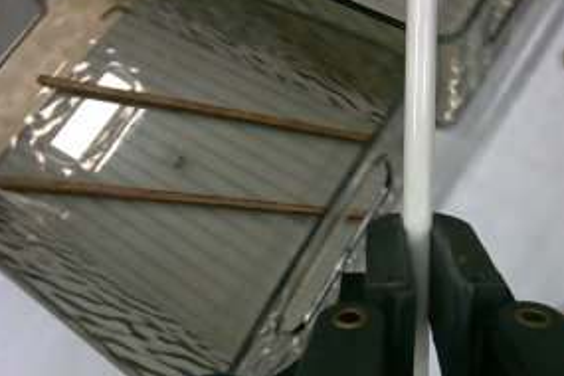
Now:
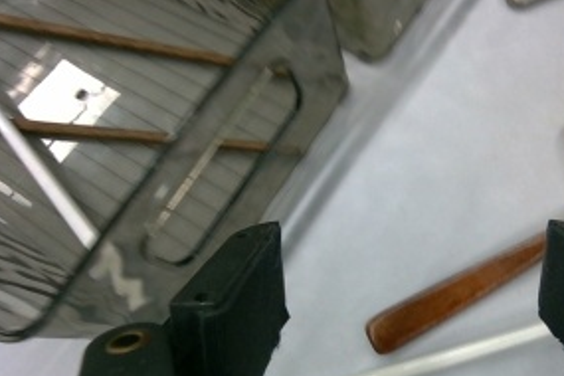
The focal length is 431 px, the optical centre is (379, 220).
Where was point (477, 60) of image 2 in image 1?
[540, 124]
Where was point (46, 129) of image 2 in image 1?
[151, 196]
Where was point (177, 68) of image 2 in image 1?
[263, 135]
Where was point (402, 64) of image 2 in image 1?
[470, 128]
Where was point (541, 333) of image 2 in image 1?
out of view
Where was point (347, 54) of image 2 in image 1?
hidden
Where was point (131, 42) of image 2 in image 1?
[220, 112]
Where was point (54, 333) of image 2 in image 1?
out of view
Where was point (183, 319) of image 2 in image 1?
on the gripper
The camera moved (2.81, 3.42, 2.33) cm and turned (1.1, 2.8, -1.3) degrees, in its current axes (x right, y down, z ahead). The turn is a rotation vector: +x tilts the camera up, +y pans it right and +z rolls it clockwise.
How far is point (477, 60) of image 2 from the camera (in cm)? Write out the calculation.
In image 1: (540, 124)
Lens distortion: small
Corrected for the turn = (540, 124) rotated by (-1.1, -2.8, 1.3) degrees = (518, 138)
Parallax in y = 138 - 60 = 78 px
Pixels from centre = 138 - 220 = -82 px
Depth = (focal length · move down - pixels from centre · move ahead) / parallax = (431 · 3.42 - (-82) · 2.33) / 78 = (1474.02 - (-191.06)) / 78 = 1665.08 / 78 = 21.3 cm
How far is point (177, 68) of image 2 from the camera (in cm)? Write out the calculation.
In image 1: (263, 135)
Lens distortion: small
Corrected for the turn = (263, 135) rotated by (-1.1, -2.8, 1.3) degrees = (242, 140)
Parallax in y = 140 - 68 = 72 px
Pixels from centre = 140 - 220 = -80 px
Depth = (focal length · move down - pixels from centre · move ahead) / parallax = (431 · 3.42 - (-80) · 2.33) / 72 = (1474.02 - (-186.4)) / 72 = 1660.42 / 72 = 23.1 cm
